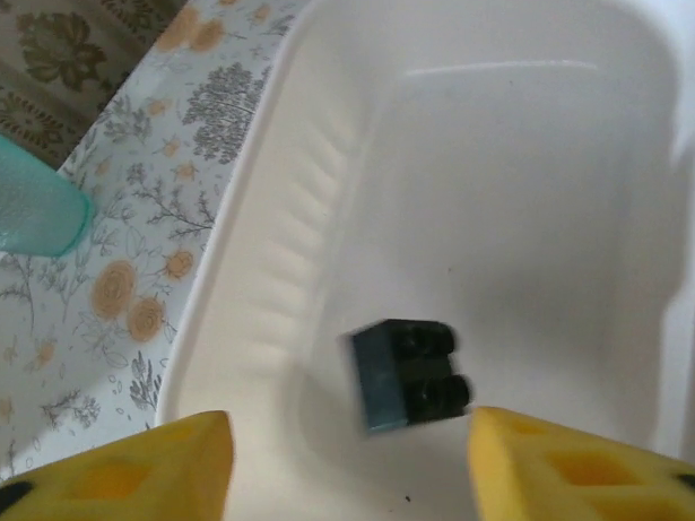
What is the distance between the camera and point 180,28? roughly 0.356 m
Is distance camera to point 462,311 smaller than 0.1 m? nope
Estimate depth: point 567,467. roughly 0.071 m
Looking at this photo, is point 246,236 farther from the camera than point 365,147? nope
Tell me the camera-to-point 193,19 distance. roughly 0.353 m
